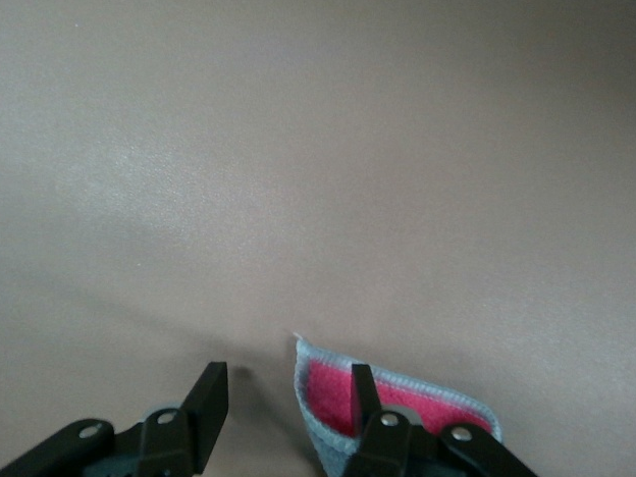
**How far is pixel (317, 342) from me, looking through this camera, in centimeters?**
16.9cm

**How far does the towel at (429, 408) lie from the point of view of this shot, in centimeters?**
16.0cm

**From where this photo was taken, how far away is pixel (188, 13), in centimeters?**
18.9cm

